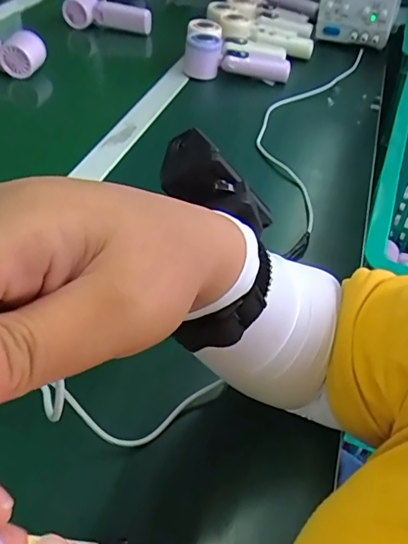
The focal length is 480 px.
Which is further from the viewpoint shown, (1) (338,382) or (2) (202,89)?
(2) (202,89)

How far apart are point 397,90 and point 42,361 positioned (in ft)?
2.56

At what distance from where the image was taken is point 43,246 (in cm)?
12.1

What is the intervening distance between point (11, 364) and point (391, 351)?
0.20 m

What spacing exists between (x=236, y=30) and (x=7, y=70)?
0.40 m

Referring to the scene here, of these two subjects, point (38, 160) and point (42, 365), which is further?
point (38, 160)

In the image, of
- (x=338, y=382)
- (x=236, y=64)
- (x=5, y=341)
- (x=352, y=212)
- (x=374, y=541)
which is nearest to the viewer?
(x=5, y=341)

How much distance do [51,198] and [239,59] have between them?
72.6 centimetres

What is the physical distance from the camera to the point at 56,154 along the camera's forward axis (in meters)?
0.88

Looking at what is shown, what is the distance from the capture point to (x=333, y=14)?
92.9cm

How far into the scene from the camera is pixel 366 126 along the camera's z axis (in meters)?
0.67

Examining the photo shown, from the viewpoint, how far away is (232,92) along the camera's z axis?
76.5 cm

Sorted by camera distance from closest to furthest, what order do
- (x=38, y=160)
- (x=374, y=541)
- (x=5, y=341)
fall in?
1. (x=5, y=341)
2. (x=374, y=541)
3. (x=38, y=160)

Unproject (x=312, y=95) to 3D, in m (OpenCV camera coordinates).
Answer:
(0.162, -0.263, 0.712)

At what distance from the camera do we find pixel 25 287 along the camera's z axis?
123 millimetres

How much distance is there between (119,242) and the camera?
0.432 ft

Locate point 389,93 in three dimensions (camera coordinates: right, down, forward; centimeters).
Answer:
(29.4, -28.2, 75.3)

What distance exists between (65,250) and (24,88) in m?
0.79

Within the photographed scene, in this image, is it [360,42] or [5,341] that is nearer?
[5,341]

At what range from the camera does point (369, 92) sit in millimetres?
724

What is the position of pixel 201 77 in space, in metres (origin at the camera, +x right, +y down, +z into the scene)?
(-0.005, -0.329, 0.808)

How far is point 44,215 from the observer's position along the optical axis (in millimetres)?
122

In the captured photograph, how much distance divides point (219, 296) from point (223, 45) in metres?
0.71
